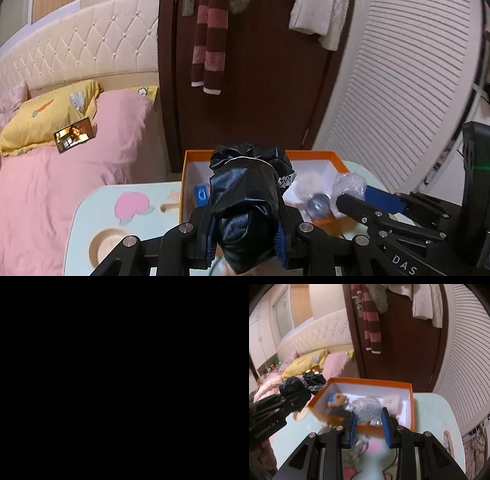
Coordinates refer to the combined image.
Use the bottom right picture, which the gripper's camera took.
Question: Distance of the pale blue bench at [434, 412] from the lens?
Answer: 0.212 m

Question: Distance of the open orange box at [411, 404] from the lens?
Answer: 0.181 m

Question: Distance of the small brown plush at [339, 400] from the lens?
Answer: 0.249 m

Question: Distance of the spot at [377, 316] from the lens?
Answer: 0.480 m

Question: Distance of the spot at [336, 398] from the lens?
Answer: 0.251 m

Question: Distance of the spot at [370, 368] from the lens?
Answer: 0.875 m

